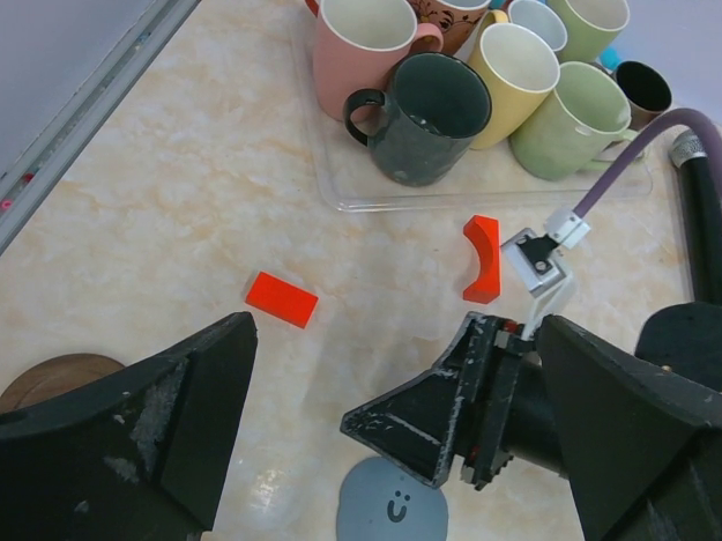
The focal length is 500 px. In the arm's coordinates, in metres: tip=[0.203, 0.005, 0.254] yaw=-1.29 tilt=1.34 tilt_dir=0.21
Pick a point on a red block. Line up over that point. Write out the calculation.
Red block: at (289, 303)
Going straight down, the gripper lands at: (293, 435)
Offset right in the image: about -0.014 m
Offset up in the image: about 0.095 m
Image right, in the arm's axes = (cos(yaw), sin(yaw)) = (cos(-1.29), sin(-1.29)) = (0.277, -0.961)
Image up, in the arm's axes = (-sin(yaw), cos(yaw)) = (0.961, 0.277)
Move = offset right * image right + offset up * image up = -0.014 * (0.277, -0.961) + 0.095 * (0.961, 0.277) = (0.087, 0.040) m
Target = tip + move = (0.203, 0.005) + (0.087, 0.040) = (0.290, 0.045) m
Distance to move = sqrt(0.087^2 + 0.040^2) = 0.096 m
Already lined up (within 0.02 m)? 0.096 >= 0.02, so no
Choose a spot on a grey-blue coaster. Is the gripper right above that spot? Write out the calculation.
Grey-blue coaster: at (391, 509)
Going straight down, the gripper lands at: (293, 435)
Offset right in the image: about 0.073 m
Offset up in the image: about -0.048 m
Image right, in the arm's axes = (cos(yaw), sin(yaw)) = (cos(-1.29), sin(-1.29)) = (0.277, -0.961)
Image up, in the arm's axes = (-sin(yaw), cos(yaw)) = (0.961, 0.277)
Move = offset right * image right + offset up * image up = 0.073 * (0.277, -0.961) + (-0.048) * (0.961, 0.277) = (-0.026, -0.083) m
Target = tip + move = (0.203, 0.005) + (-0.026, -0.083) = (0.177, -0.078) m
Distance to move = sqrt((-0.026)^2 + (-0.083)^2) = 0.087 m
Lined up (within 0.02 m)? 0.087 >= 0.02, so no
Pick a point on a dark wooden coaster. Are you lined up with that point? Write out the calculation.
Dark wooden coaster: at (67, 372)
Going straight down, the gripper lands at: (293, 435)
Offset right in the image: about -0.153 m
Offset up in the image: about 0.032 m
Image right, in the arm's axes = (cos(yaw), sin(yaw)) = (cos(-1.29), sin(-1.29)) = (0.277, -0.961)
Image up, in the arm's axes = (-sin(yaw), cos(yaw)) = (0.961, 0.277)
Move = offset right * image right + offset up * image up = -0.153 * (0.277, -0.961) + 0.032 * (0.961, 0.277) = (-0.012, 0.156) m
Target = tip + move = (0.203, 0.005) + (-0.012, 0.156) = (0.191, 0.161) m
Distance to move = sqrt((-0.012)^2 + 0.156^2) = 0.156 m
Lined up (within 0.02 m)? 0.156 >= 0.02, so no
